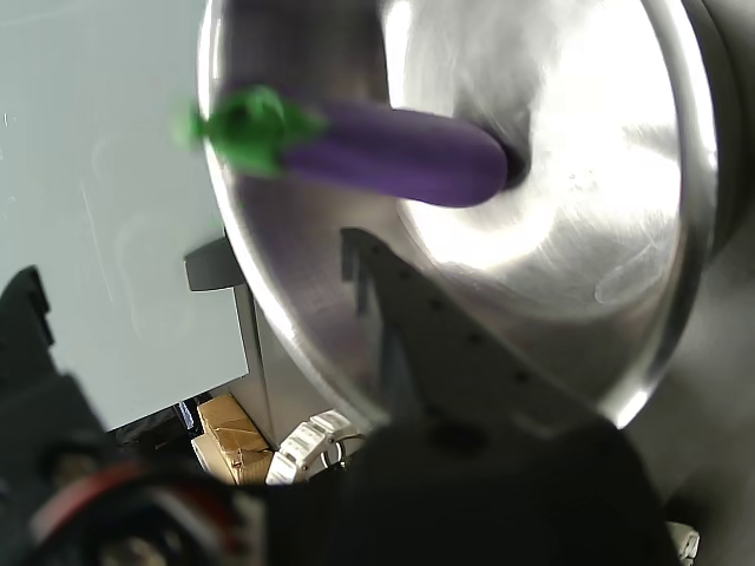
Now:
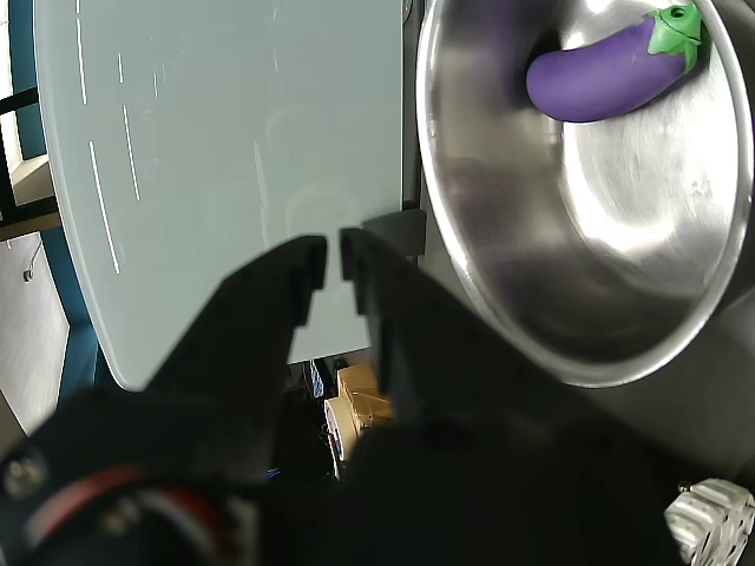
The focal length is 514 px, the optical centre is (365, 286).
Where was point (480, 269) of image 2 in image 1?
[302, 322]
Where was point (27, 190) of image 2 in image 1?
out of view
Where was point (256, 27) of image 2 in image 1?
[48, 60]
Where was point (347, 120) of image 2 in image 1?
[153, 146]
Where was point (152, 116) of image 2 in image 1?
out of view
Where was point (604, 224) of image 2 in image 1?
[455, 237]
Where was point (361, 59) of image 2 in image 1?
[161, 75]
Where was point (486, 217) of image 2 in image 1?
[302, 252]
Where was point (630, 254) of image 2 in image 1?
[492, 269]
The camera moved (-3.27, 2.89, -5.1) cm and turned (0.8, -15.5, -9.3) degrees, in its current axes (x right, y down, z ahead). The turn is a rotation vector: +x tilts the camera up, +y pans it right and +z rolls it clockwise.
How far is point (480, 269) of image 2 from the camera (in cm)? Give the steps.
Same point in image 1: (302, 322)
Lens distortion: small
Corrected for the turn = (302, 322) rotated by (-0.8, 15.5, 9.3) degrees = (436, 330)
Parallax in y = 330 - 269 = 61 px
Pixels from centre = 330 - 286 = 44 px
Depth = (focal length * move down - pixels from centre * move ahead) / parallax = (514 * 2.89 - 44 * (-5.1)) / 61 = (1485.46 - (-224.4)) / 61 = 1709.86 / 61 = 28.0 cm
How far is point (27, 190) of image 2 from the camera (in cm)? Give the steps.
Same point in image 1: out of view, so can't triangulate
Depth by eye ~ 362.7 cm
